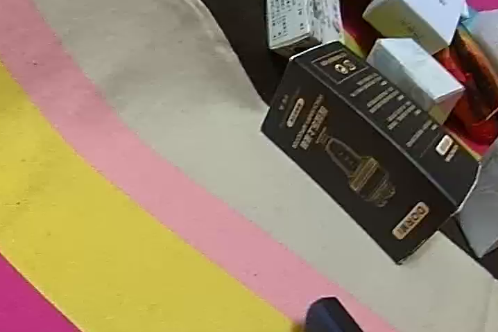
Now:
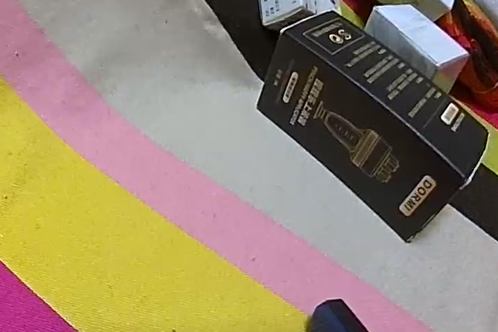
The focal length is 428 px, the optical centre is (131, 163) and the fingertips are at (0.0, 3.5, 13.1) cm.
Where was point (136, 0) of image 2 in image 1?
[153, 19]
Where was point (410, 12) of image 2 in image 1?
[411, 46]
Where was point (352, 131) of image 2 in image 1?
[351, 157]
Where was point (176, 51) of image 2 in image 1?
[187, 72]
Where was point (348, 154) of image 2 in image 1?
[347, 179]
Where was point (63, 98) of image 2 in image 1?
[77, 109]
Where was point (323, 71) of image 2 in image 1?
[328, 99]
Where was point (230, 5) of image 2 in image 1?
[241, 29]
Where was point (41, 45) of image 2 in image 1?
[59, 56]
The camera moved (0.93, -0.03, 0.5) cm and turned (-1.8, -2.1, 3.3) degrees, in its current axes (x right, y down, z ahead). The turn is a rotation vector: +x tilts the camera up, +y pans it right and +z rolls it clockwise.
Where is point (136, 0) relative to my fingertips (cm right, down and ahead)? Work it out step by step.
Same point in image 1: (153, 19)
Lens distortion: small
Without the rotation = (153, 19) rotated by (1.8, 2.1, -3.3) degrees = (160, 2)
Parallax in x = 160 − 136 = 24 px
Pixels from centre = 160 − 131 = 29 px
Depth = (focal length × move right − pixels from centre × move ahead) ÷ parallax = (428 × 0.93 − 29 × 0.5) ÷ 24 = (398.04 − 14.5) ÷ 24 = 383.54 ÷ 24 = 16.0 cm
Right of the camera ≈ 0.2 cm
Down from the camera ≈ -6.4 cm
Offset = (right, down, depth) − fingertips = (0.2, -6.4, 16.0) − (0.0, 3.5, 13.1) = (0.2, -9.9, 2.9) cm
If I closed now, would that point be between the fingertips? no
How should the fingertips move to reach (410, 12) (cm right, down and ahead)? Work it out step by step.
Same point in image 1: (411, 46)
Lens distortion: too large to triangulate
Depth ≈ 15.8 cm
Right of the camera ≈ 13.0 cm
Down from the camera ≈ -7.0 cm
Offset = (right, down, depth) − fingertips = (13.0, -7.0, 15.8) − (0.0, 3.5, 13.1) = (13.0, -10.5, 2.7) cm
If I closed now, would that point be between the fingertips? no
